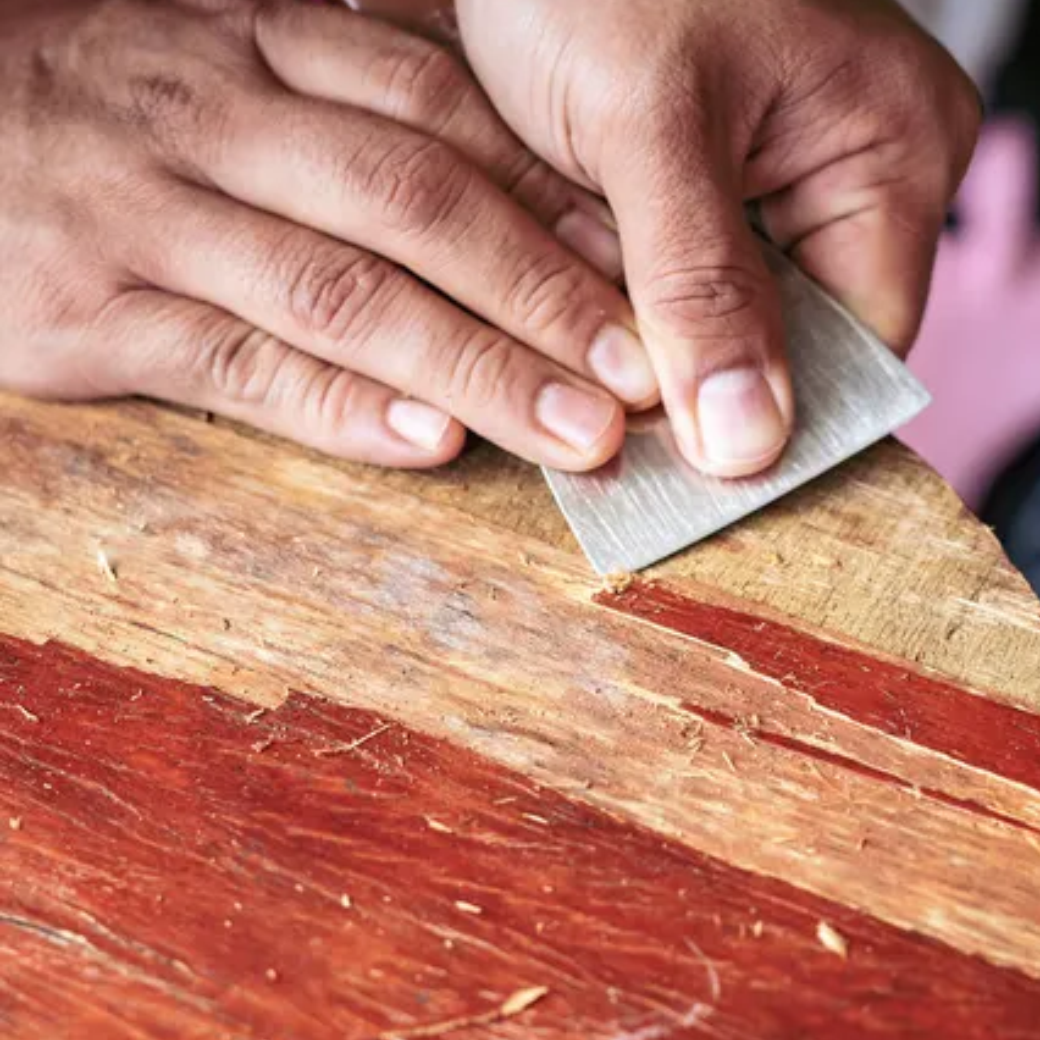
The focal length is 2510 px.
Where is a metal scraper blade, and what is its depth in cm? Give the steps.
Pixel: (701, 504)
Edges: (584, 543), (887, 347)
Size in pixels = √((887 − 584)² + (543 − 347)²) = 361 px
True size ≈ 6.8 cm
Distance = focal length × true size / size in pixels = 2510 × 6.8 / 361 = 47.3 cm
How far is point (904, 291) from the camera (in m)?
0.500
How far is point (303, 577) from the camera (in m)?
0.456
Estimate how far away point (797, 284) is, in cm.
49.5
